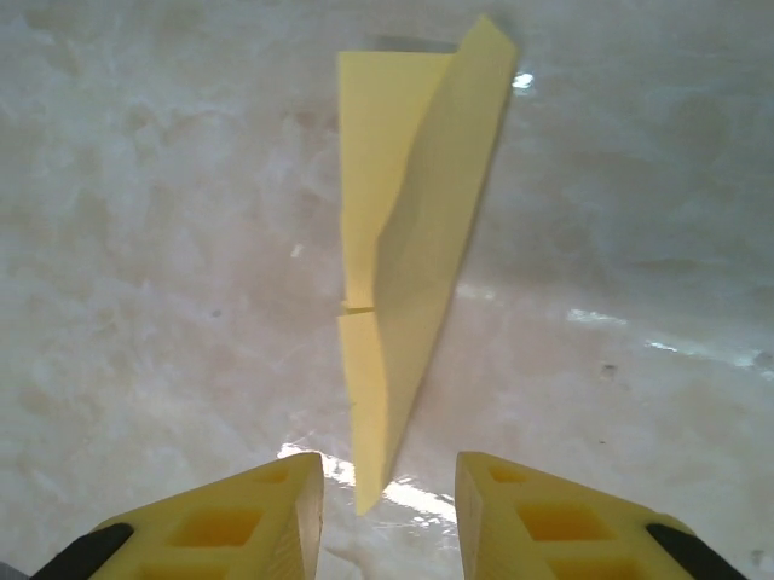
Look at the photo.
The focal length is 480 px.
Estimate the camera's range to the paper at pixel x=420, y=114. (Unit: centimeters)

20.2 centimetres, roughly.

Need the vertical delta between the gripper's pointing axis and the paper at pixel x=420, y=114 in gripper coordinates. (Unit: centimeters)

Looks like 5.4 centimetres up.

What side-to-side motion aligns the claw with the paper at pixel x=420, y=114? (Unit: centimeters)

1.4 centimetres to the right.

